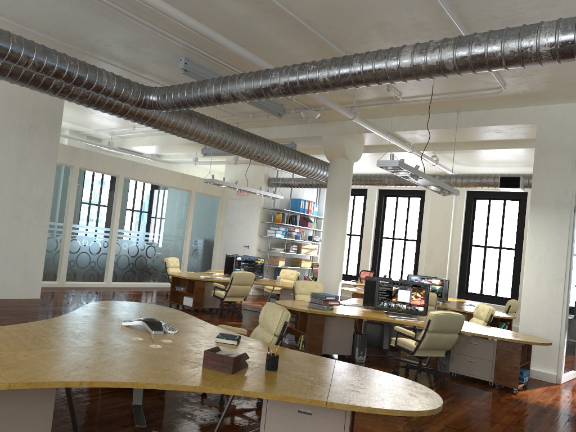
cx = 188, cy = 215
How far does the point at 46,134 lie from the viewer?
33.3 ft

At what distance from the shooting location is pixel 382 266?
22.6 m

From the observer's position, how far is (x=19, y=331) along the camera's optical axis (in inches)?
154

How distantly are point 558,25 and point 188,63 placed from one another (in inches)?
198

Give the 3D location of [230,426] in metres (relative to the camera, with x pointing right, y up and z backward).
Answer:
(0.38, -1.87, -4.42)

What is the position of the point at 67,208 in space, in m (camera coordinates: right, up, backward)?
(-3.00, 0.18, -12.43)

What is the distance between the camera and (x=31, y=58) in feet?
19.0

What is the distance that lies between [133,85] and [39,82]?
1.24 m

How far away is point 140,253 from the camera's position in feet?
47.1

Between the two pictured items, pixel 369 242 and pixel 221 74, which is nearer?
pixel 221 74

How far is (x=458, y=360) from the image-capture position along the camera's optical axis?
7329 mm

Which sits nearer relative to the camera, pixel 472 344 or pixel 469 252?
pixel 472 344

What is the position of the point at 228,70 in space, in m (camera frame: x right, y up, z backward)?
(0.67, 2.42, -8.31)

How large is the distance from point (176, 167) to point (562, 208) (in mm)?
13081

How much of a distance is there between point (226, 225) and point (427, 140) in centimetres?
754

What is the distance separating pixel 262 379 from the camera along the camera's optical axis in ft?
11.0

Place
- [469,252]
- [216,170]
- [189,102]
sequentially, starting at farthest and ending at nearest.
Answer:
[216,170]
[469,252]
[189,102]

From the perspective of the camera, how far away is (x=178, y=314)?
5617 mm

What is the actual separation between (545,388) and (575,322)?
171cm

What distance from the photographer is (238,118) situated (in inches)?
445

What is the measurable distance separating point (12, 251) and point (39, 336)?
250 inches

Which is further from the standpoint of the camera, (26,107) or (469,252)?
(469,252)

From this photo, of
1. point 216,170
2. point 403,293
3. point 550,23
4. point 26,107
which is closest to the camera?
point 550,23
